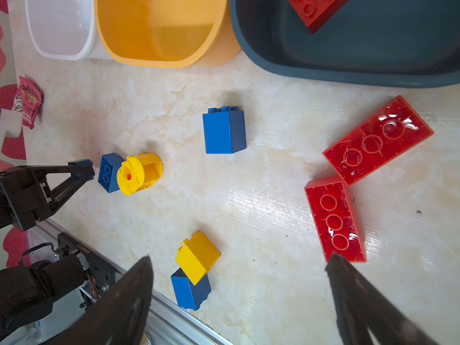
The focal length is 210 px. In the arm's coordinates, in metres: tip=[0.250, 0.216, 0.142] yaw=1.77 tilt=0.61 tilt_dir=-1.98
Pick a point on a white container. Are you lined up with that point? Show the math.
White container: at (65, 37)
Spot straight below the gripper: (304, 185)
Offset right in the image: about -0.357 m
Offset up in the image: about 0.172 m
Image right, in the arm's axes = (cos(yaw), sin(yaw)) = (cos(1.77), sin(1.77)) = (-0.198, 0.980)
Image up, in the arm's axes = (-sin(yaw), cos(yaw)) = (-0.980, -0.198)
Move = offset right * image right + offset up * image up = -0.357 * (-0.198, 0.980) + 0.172 * (-0.980, -0.198) = (-0.098, -0.384) m
Goal = tip + move = (0.250, 0.216) + (-0.098, -0.384) = (0.152, -0.168) m
Length of the move = sqrt((-0.098)^2 + (-0.384)^2) = 0.396 m
Lined up (within 0.02 m)? 0.396 >= 0.02, so no
